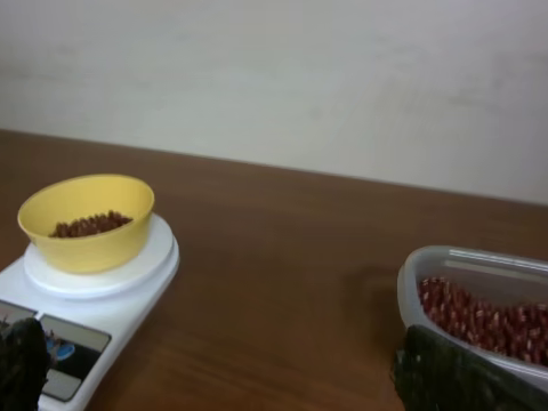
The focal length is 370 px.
Question for the scene: gripper goes 14 cm ahead in its facing direction — is the bowl at (83,195) still beyond it? yes
What's the forward offset of the scale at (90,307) from the fingertips along the tool axis? (in centimetres) Number only. 17.4
What's the sideways correction so the jaws line up with the scale? (in centimetres) Number only. Count right as positive. -11.5
The bowl at (83,195) is on the left or the right of the end effector? left
